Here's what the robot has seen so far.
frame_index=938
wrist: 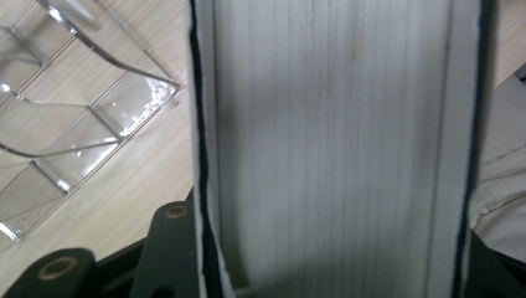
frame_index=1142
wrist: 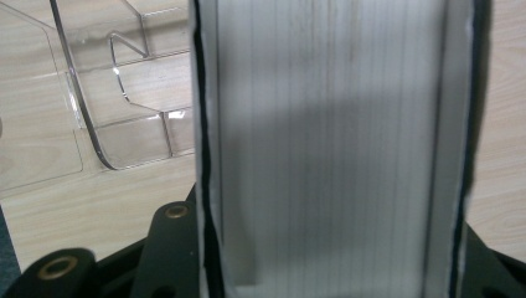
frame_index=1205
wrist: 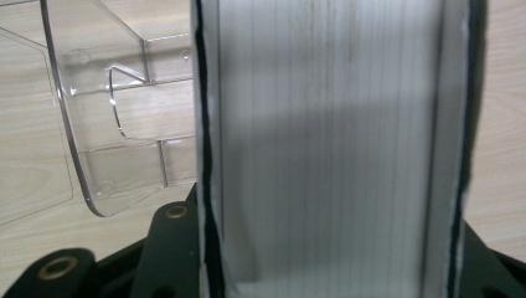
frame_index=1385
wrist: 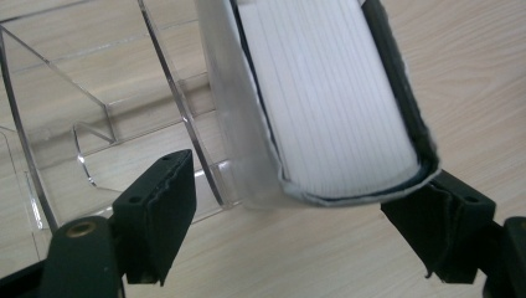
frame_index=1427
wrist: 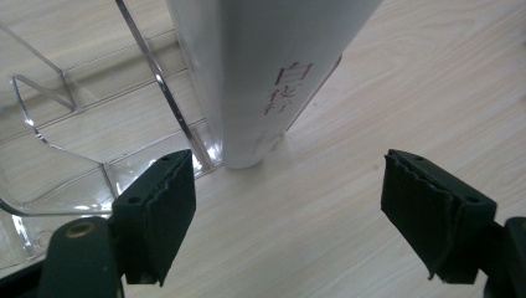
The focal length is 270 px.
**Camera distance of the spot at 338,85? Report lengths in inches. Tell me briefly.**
10.8 inches from the camera.

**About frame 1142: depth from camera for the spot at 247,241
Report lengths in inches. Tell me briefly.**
Estimated at 2.4 inches.

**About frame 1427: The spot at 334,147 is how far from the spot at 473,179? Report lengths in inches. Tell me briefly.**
The distance is about 5.9 inches.

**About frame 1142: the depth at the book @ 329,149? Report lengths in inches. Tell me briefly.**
It's about 2.2 inches away.

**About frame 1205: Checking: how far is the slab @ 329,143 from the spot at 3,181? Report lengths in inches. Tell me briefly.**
About 12.9 inches apart.

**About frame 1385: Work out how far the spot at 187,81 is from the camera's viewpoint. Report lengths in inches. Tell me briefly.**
11.1 inches, roughly.

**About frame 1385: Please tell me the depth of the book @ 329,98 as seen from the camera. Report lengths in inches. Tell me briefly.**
Maybe 2.6 inches.

